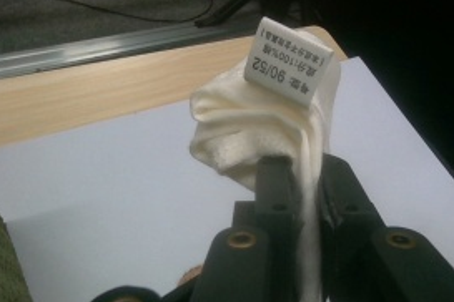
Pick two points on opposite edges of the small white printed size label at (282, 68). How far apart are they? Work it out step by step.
Actual size ≈ 1.7 cm
Opposite edges: (273, 88), (298, 34)
Apparent size = sqrt((298 - 273)^2 + (88 - 34)^2) = 60 px
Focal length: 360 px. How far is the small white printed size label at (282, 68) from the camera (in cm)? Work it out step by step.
Depth = focal length * actual size / apparent size = 360 * 1.7 / 60 = 10.2 cm
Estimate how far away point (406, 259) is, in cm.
6.5
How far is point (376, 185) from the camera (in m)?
0.50
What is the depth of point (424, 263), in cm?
6.4
